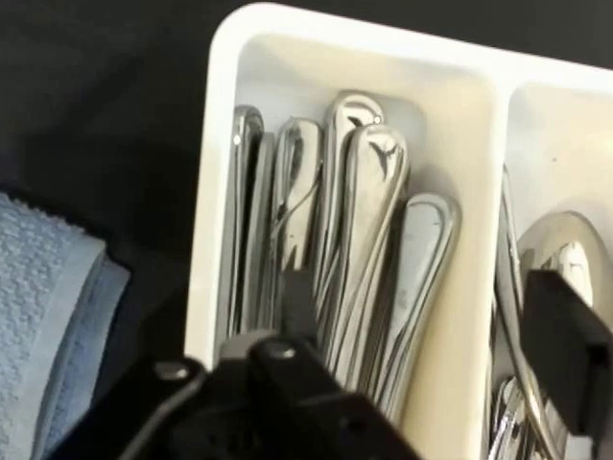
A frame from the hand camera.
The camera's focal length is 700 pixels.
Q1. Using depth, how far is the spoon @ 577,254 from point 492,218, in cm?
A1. The vector from the spoon @ 577,254 to point 492,218 has a length of 6.5 cm.

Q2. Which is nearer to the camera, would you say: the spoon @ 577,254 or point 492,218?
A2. For the spoon @ 577,254 versus point 492,218, closer to the camera is point 492,218.

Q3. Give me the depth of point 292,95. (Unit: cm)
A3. From where the picture was taken, point 292,95 is about 25.4 cm away.

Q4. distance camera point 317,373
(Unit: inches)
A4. Relative to the camera, point 317,373 sits at a depth of 4.6 in.

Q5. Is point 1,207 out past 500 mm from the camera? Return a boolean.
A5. False

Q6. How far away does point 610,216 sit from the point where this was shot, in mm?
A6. Point 610,216 sits 294 mm from the camera.

